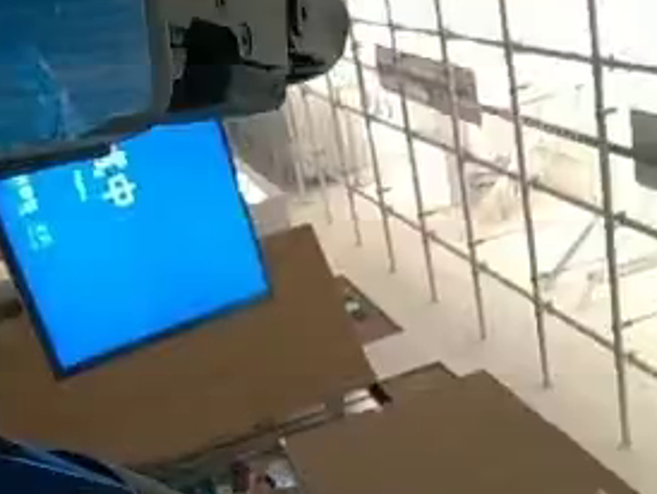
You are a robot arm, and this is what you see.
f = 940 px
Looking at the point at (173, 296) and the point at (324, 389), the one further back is the point at (324, 389).
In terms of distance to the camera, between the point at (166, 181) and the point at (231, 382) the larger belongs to the point at (231, 382).
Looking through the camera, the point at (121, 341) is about 1.26m away.
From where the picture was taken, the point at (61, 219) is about 1.19m away.
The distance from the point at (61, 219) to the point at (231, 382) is 2.19m.
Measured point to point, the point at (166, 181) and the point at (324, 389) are 2.24m apart.
